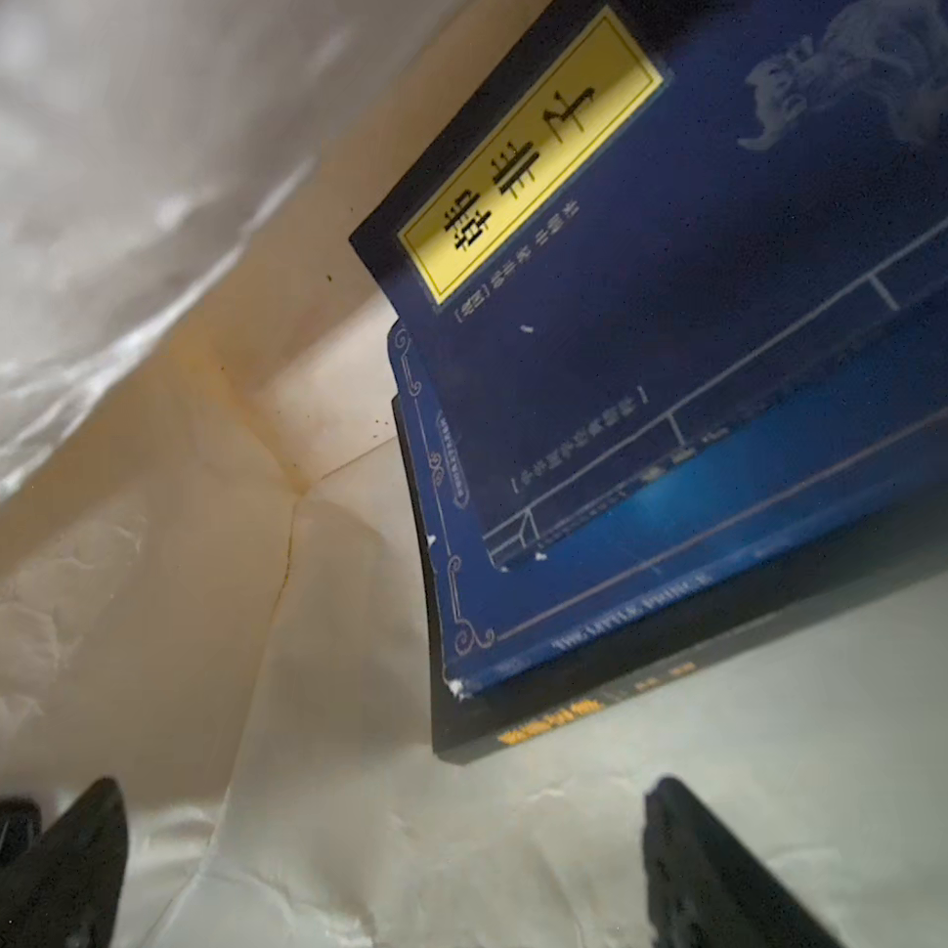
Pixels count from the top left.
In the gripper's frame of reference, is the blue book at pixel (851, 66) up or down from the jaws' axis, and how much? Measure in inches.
The gripper should go 3.6 inches up.

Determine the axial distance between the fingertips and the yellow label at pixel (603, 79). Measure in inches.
Roughly 6.1 inches ahead of the tips.

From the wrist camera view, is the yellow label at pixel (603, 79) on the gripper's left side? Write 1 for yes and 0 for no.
0

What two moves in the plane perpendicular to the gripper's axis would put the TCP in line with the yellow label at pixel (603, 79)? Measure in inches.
It's 2.4 inches right and 3.5 inches up.

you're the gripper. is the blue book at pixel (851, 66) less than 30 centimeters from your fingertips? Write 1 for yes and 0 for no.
1

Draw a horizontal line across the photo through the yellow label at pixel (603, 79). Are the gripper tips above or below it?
The gripper tips appear below the yellow label at pixel (603, 79) in the photo.

